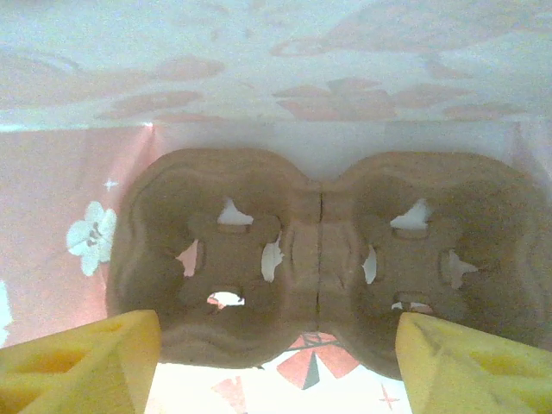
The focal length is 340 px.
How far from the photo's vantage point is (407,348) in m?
0.088

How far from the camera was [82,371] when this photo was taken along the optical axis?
0.062 meters

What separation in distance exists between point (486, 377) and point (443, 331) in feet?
0.059

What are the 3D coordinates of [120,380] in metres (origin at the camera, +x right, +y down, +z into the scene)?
(-0.033, 0.038, 0.073)

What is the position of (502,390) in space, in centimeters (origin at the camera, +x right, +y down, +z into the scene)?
(3.9, 3.1, 5.7)

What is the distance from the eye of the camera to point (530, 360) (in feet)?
0.220

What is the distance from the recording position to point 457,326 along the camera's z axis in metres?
0.081

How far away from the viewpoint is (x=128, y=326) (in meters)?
0.079

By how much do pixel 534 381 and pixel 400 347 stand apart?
0.035m

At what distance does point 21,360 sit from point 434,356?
0.279ft

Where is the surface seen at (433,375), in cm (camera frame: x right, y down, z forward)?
(3.5, 3.7, 7.4)

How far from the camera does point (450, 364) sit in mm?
67

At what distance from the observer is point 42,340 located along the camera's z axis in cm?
7.2

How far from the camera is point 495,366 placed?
0.235 ft

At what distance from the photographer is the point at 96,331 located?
0.077 metres

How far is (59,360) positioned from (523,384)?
0.299 ft
